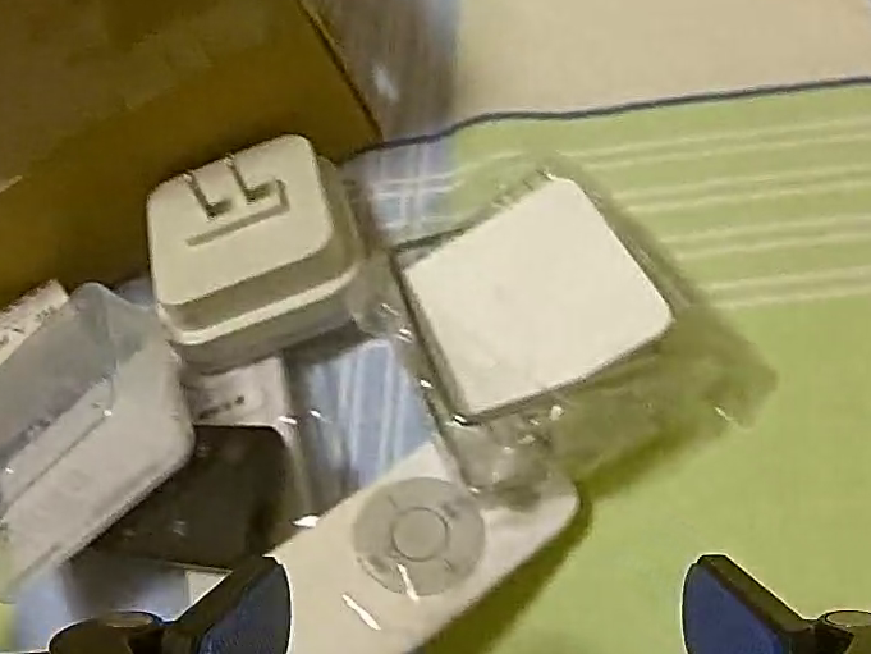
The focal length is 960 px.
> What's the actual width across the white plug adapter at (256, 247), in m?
0.061 m
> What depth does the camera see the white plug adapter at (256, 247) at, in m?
0.263 m
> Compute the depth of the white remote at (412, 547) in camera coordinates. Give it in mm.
223 mm
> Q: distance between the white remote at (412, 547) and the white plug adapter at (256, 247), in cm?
9.7 cm
